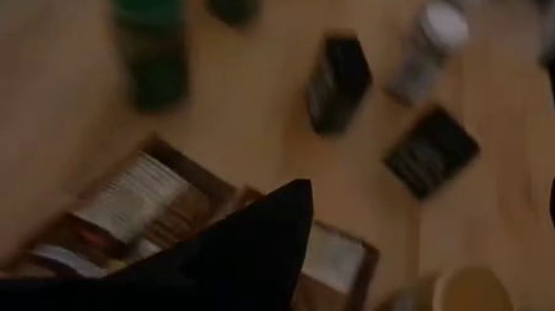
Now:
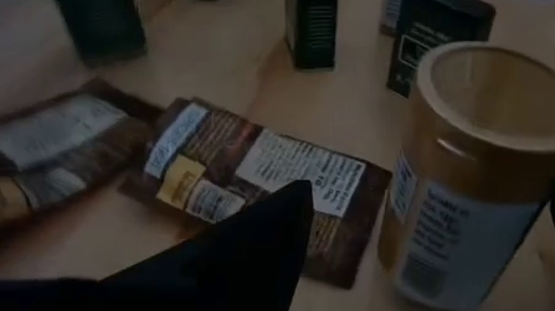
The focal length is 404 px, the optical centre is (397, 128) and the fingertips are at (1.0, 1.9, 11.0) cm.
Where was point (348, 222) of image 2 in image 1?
[349, 297]
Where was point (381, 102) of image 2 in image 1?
[378, 176]
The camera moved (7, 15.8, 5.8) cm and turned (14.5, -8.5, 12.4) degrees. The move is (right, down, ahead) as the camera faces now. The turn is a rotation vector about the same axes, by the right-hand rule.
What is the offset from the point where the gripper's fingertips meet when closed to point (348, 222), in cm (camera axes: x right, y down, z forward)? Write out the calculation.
Same point in image 1: (349, 297)
Lens distortion: small
With the camera's turn undone = (349, 297) rotated by (-14.5, 8.5, -12.4) degrees = (462, 435)
Shift in y = 435 - 222 = 213 px
Pixels from centre = 435 - 128 = 307 px
Depth = (focal length × move down - pixels from centre × move ahead) / shift = (404 × 15.8 - 307 × 5.8) / 213 = (6383.2 - 1780.6) / 213 = 4602.6 / 213 = 21.6 cm
Right of the camera = (x - centre x) × depth / focal length = (348 - 397) × 21.6 / 404 = -2.6 cm
Down from the camera = (y - centre y) × depth / focal length = (222 - 128) × 21.6 / 404 = 5.0 cm
Offset = (right, down, depth) - fingertips = (-2.6, 5.0, 21.6) - (1.0, 1.9, 11.0) = (-3.6, 3.1, 10.6) cm
Between the fingers? no
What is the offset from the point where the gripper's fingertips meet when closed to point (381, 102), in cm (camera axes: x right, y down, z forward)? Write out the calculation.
Same point in image 1: (378, 176)
Lens distortion: small
With the camera's turn undone = (378, 176) rotated by (-14.5, 8.5, -12.4) degrees = (462, 282)
Shift in y = 282 - 102 = 180 px
Pixels from centre = 282 - 128 = 154 px
Depth = (focal length × move down - pixels from centre × move ahead) / shift = (404 × 15.8 - 154 × 5.8) / 180 = (6383.2 - 893.2) / 180 = 5490 / 180 = 30.5 cm
Right of the camera = (x - centre x) × depth / focal length = (381 - 397) × 30.5 / 404 = -1.2 cm
Down from the camera = (y - centre y) × depth / focal length = (102 - 128) × 30.5 / 404 = -2.0 cm
Offset = (right, down, depth) - fingertips = (-1.2, -2.0, 30.5) - (1.0, 1.9, 11.0) = (-2.2, -3.9, 19.5) cm
Between the fingers? no
